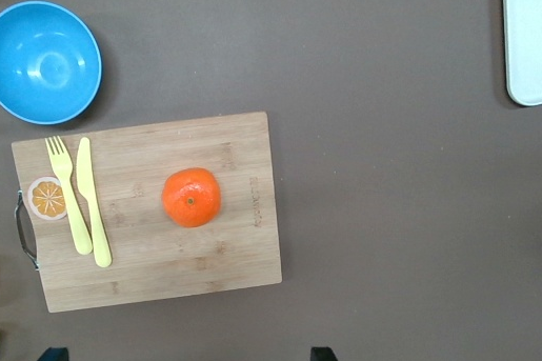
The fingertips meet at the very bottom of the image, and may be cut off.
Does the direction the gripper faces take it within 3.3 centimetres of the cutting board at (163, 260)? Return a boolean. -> false
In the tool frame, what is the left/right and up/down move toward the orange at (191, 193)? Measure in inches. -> left 0.8 inches, up 1.8 inches
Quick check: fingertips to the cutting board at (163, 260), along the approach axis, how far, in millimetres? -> 388 millimetres
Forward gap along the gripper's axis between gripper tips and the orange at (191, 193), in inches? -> 12.8 inches
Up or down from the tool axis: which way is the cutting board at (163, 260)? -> down
